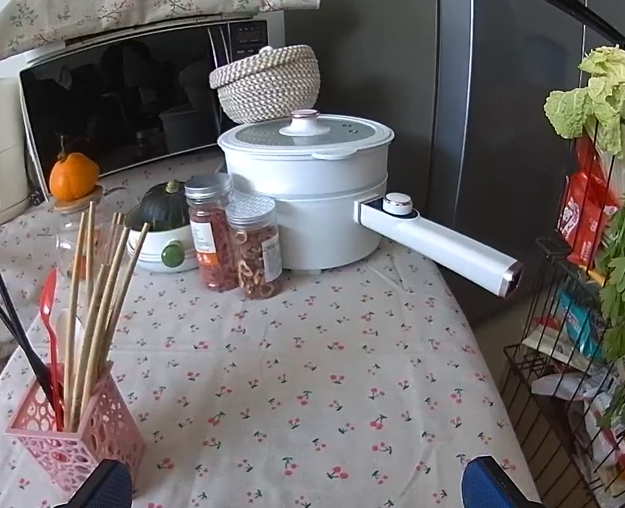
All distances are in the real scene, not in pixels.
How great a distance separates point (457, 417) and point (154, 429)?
0.287 m

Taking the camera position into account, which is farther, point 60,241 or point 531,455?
point 60,241

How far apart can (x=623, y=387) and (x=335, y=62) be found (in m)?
0.808

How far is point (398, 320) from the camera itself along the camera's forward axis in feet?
1.499

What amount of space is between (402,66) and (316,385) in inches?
22.87

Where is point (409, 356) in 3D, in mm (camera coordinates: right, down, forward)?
(104, 106, 403)

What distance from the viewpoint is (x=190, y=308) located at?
48.4 cm

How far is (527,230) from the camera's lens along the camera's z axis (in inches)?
32.34

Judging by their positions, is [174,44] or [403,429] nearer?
[403,429]

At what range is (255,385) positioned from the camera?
37.4cm

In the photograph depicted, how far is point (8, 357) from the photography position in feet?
2.061

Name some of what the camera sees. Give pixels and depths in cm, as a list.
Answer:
- white electric pot (315,197): 47.3 cm

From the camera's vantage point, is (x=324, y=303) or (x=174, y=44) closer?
(x=324, y=303)

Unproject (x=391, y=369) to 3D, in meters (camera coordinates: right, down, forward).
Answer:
(0.081, 0.116, 0.388)

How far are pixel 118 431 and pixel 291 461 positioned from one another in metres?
0.148

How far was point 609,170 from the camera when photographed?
32.0 centimetres

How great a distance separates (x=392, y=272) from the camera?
54.3cm

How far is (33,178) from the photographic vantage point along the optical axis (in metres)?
0.649
